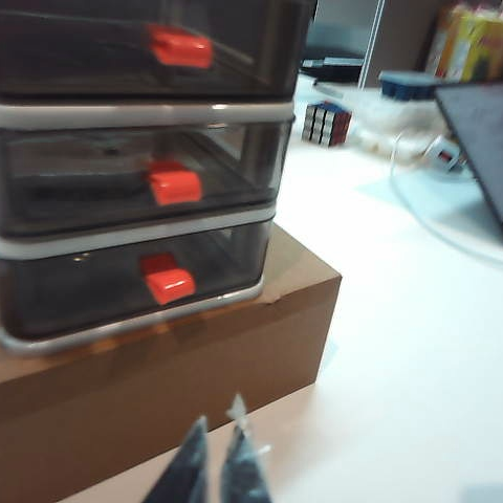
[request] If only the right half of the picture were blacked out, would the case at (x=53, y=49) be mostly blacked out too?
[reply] No.
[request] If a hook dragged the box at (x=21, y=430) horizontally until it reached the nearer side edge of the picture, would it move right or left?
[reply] Left.
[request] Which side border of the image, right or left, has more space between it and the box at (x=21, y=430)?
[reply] Right.
